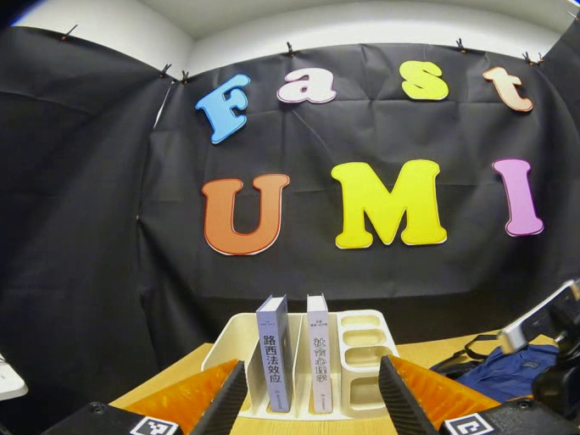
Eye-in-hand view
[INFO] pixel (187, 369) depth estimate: 0.543 metres
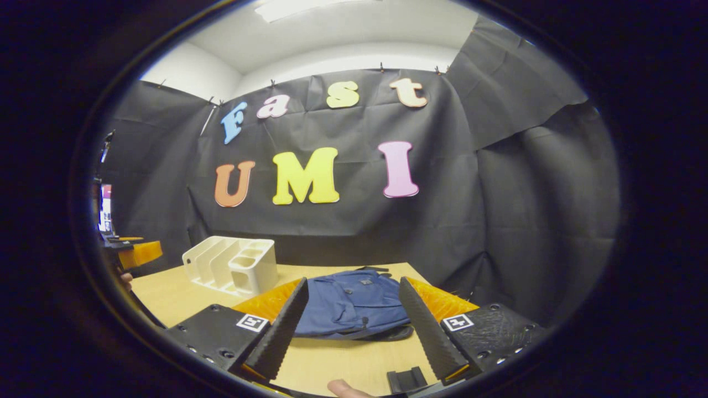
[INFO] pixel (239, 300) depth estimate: 0.428 metres
